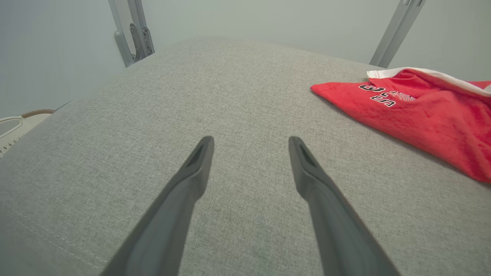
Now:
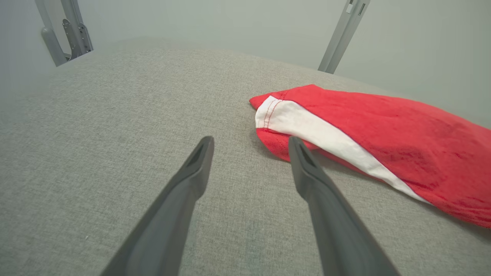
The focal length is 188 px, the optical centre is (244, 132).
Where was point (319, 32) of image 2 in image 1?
[373, 25]
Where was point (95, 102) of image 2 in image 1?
[173, 91]
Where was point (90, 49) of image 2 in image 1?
[151, 49]
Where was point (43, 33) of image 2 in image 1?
[115, 36]
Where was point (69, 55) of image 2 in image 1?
[134, 55]
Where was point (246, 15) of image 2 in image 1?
[295, 11]
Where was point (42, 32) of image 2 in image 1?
[114, 35]
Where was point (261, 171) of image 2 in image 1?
[319, 154]
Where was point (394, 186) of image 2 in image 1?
[457, 178]
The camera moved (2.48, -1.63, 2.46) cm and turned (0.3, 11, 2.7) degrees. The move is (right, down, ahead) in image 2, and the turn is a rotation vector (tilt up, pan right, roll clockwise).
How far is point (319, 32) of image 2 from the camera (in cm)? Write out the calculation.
In image 1: (373, 25)
Lens distortion: small
With the camera's turn undone = (373, 25) rotated by (-0.3, -11, -2.7) degrees = (321, 32)
Parallax in x = 321 - 319 = 2 px, too small to triangulate
Depth: about 64.5 cm
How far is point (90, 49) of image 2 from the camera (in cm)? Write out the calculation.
In image 1: (151, 49)
Lens distortion: too large to triangulate
Depth: about 78.7 cm
